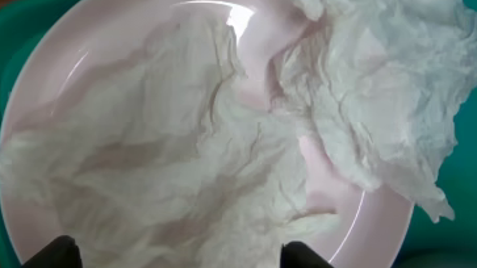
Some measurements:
If the gripper is at the image centre, which way, right or left, must it move in the image to get away from the round plate located at (x=90, y=42)?
Options: right | left
-> right
Pushing the round plate located at (x=90, y=42) leftward: does that bring it nearer the image centre?
Options: no | yes
-> no
